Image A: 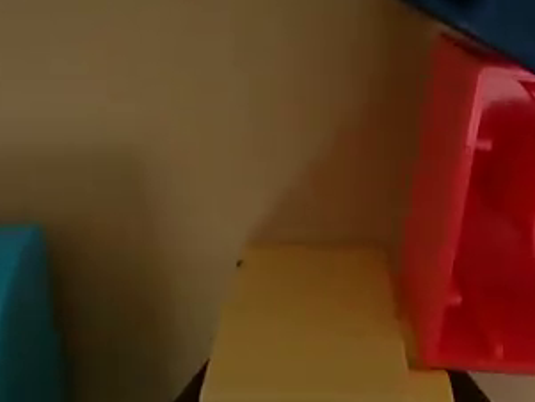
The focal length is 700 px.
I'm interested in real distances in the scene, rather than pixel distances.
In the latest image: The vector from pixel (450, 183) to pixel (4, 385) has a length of 2 in.
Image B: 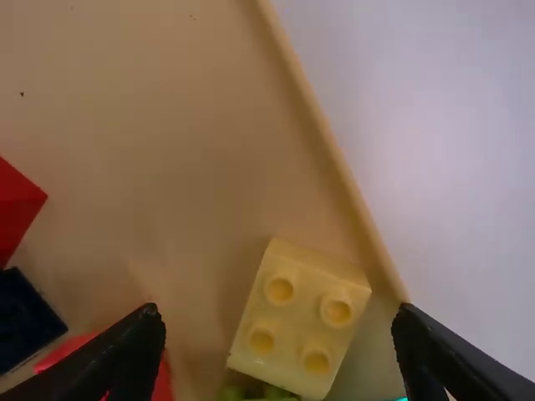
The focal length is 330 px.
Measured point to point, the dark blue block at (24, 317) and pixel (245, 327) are 3 in apart.
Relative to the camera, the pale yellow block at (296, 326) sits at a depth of 4 in.
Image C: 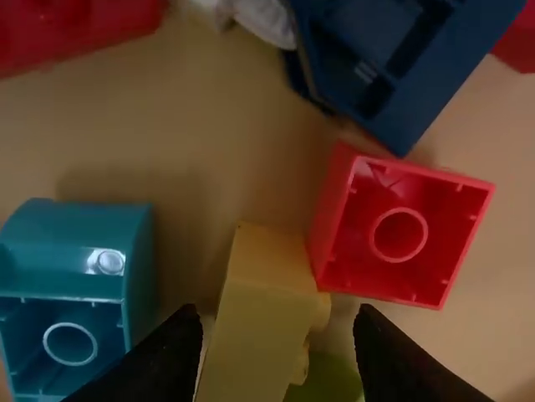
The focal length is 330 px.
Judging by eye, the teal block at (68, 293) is 3 in from the camera.
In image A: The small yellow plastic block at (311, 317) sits 3 in from the camera.
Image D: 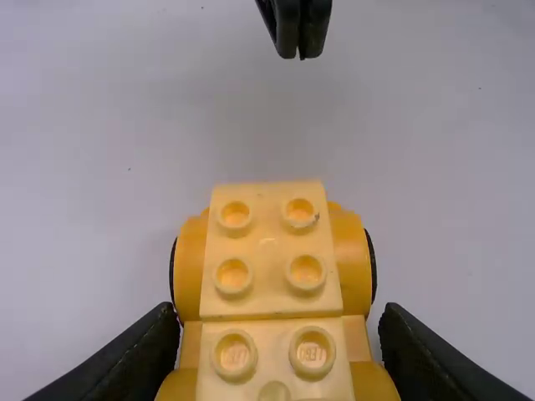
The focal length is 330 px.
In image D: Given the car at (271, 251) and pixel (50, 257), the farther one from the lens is pixel (50, 257).
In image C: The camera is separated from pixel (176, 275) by 4 in.
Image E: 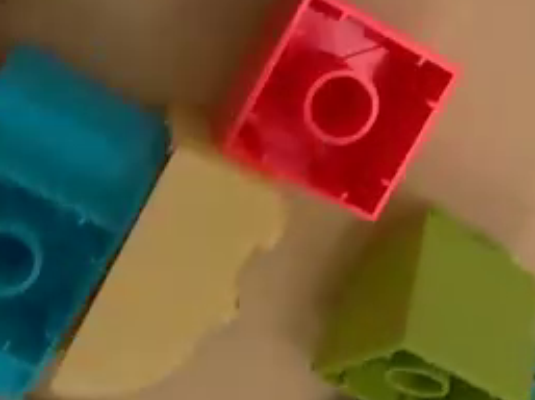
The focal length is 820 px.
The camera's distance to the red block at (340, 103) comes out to 6 in.
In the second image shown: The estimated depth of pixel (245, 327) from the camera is 4 in.
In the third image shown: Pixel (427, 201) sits 3 in from the camera.
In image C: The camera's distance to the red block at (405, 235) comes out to 3 in.
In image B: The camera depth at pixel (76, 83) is 4 in.
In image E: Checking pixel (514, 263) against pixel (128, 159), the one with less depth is pixel (128, 159).
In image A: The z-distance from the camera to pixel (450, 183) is 3 in.
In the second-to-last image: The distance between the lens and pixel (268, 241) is 3 in.
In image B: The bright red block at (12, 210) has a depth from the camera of 4 in.
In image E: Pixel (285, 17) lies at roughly 6 in from the camera.
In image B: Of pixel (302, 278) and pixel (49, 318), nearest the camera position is pixel (302, 278).
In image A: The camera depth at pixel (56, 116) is 3 in.
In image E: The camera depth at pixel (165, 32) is 6 in.
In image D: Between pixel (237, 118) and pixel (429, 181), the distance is 4 in.
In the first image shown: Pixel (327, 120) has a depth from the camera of 3 in.
